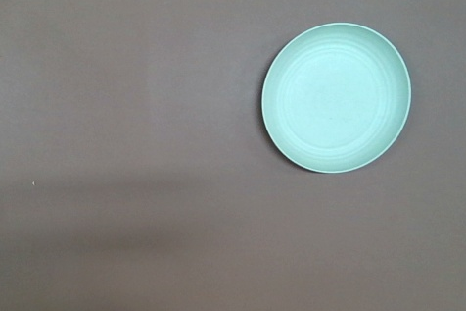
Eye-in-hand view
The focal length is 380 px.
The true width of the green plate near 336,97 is 22 centimeters.
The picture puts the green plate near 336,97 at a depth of 59 centimeters.
